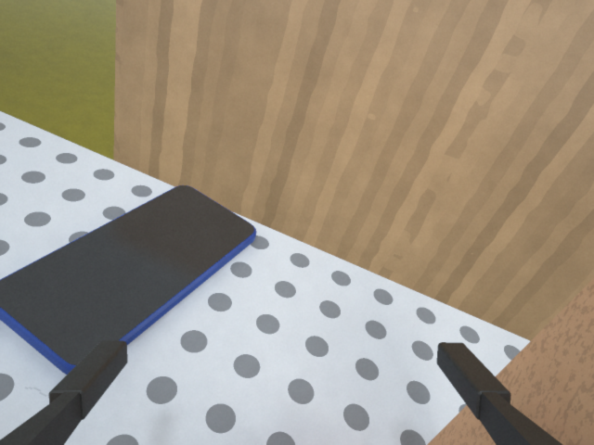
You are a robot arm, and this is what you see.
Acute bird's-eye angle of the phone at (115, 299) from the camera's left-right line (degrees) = 59
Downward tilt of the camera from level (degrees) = 37
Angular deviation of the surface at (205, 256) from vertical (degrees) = 90
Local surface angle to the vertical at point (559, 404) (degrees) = 0
